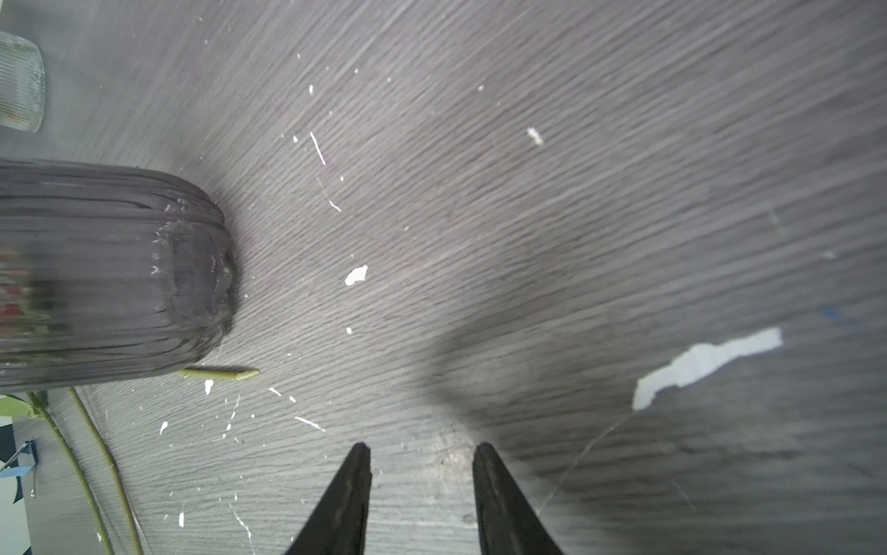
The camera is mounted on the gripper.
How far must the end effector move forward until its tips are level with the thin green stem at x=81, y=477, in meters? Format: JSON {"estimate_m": 0.140}
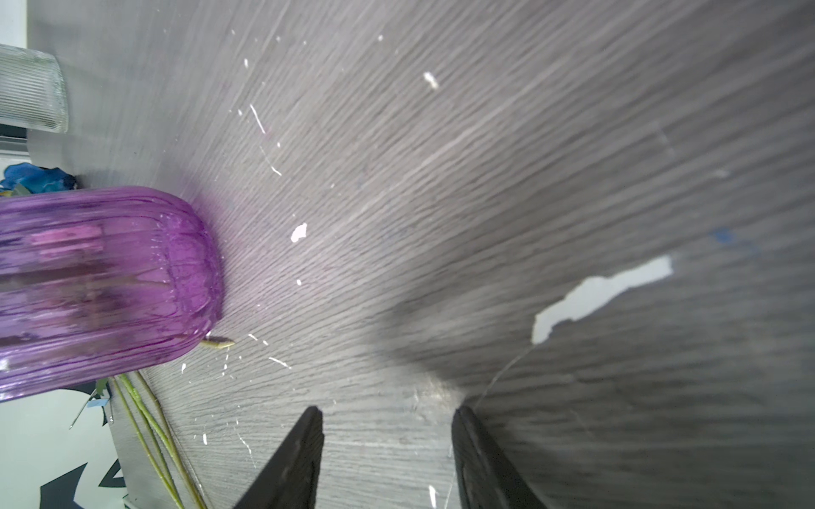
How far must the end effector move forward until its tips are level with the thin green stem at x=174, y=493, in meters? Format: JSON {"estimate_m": 0.099}
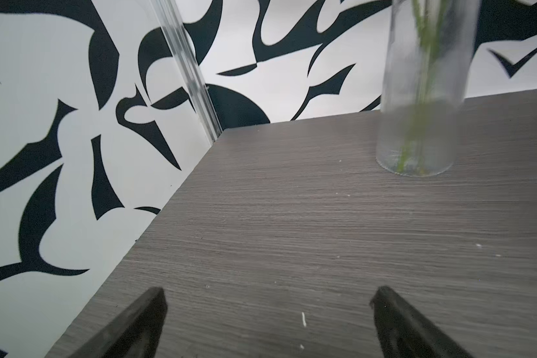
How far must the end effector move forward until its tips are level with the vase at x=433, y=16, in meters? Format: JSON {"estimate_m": 0.176}
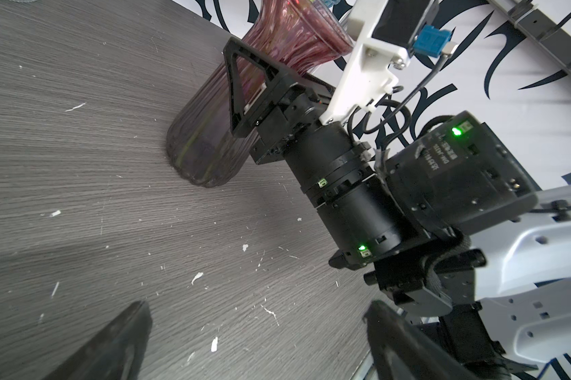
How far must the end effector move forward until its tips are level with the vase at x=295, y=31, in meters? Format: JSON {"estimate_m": 0.150}
